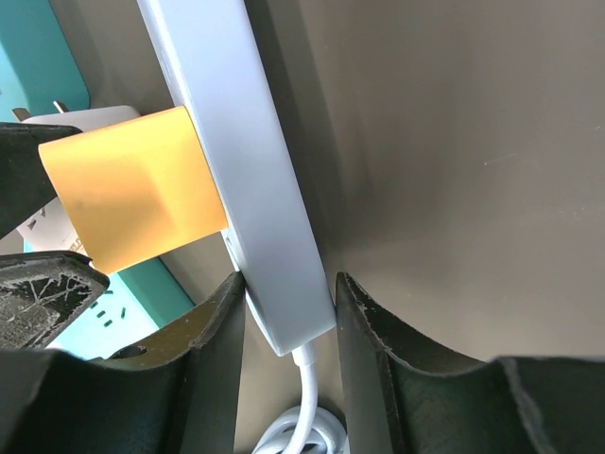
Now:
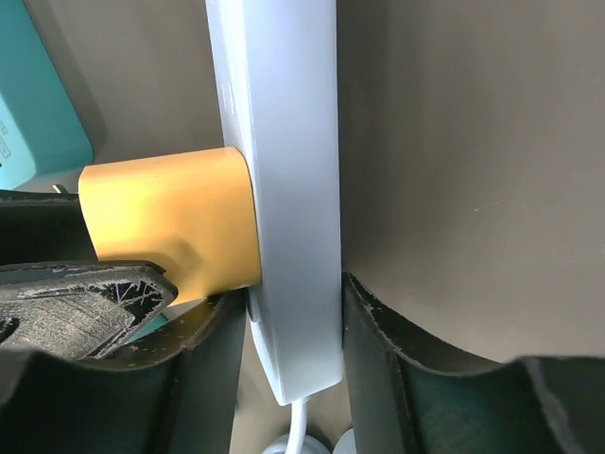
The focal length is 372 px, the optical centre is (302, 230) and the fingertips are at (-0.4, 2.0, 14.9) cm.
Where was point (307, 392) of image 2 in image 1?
[304, 339]
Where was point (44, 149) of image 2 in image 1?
[38, 91]
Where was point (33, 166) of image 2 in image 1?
[27, 107]
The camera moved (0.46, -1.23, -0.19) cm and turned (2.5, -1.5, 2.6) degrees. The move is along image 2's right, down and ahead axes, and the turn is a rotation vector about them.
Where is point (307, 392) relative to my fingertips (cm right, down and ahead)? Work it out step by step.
Same point in image 1: (304, 339)
Lens distortion: small
Corrected for the turn = (304, 339) rotated by (-2.5, 1.5, -2.6) degrees = (319, 357)
Shift in y = 357 - 392 = -35 px
Pixels from centre = 357 - 230 = 127 px
Depth = (focal length * move down - pixels from centre * move ahead) / shift = (372 * (-1.23) - 127 * (-0.19)) / (-35) = (-457.56 - (-24.13)) / (-35) = -433.43 / (-35) = 12.4 cm
Right of the camera = (x - centre x) * depth / focal length = (307 - 302) * 12.4 / 372 = 0.2 cm
Down from the camera = (y - centre y) * depth / focal length = (392 - 230) * 12.4 / 372 = 5.4 cm
From the fingertips = (right, down, depth) - fingertips = (0.2, 5.4, 12.4) - (-0.4, 2.0, 14.9) = (0.6, 3.4, -2.5) cm
Is that point where the fingertips would close? maybe
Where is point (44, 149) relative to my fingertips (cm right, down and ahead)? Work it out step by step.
Same point in image 1: (38, 91)
Lens distortion: small
Corrected for the turn = (38, 91) rotated by (-2.5, 1.5, -2.6) degrees = (51, 123)
Shift in y = 123 - 149 = -26 px
Pixels from centre = 123 - 230 = -107 px
Depth = (focal length * move down - pixels from centre * move ahead) / shift = (372 * (-1.23) - (-107) * (-0.19)) / (-26) = (-457.56 - 20.33) / (-26) = -477.89 / (-26) = 18.4 cm
Right of the camera = (x - centre x) * depth / focal length = (44 - 302) * 18.4 / 372 = -12.8 cm
Down from the camera = (y - centre y) * depth / focal length = (149 - 230) * 18.4 / 372 = -4.0 cm
From the fingertips = (right, down, depth) - fingertips = (-12.8, -4.0, 18.4) - (-0.4, 2.0, 14.9) = (-12.4, -6.0, 3.5) cm
Is that point where the fingertips would close? no
